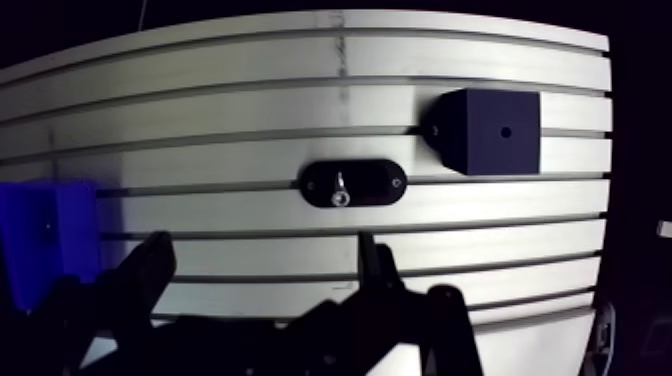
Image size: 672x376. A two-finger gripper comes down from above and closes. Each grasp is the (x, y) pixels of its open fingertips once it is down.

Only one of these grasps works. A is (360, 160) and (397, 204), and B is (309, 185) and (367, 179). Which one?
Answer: B

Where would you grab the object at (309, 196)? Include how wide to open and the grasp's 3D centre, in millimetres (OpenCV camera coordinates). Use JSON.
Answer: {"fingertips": [[378, 153], [379, 211]], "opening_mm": 57, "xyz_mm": [46, -16, 376]}

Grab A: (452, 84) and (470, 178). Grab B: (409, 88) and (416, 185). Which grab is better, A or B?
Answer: A

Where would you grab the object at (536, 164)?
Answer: [[482, 83], [483, 179]]

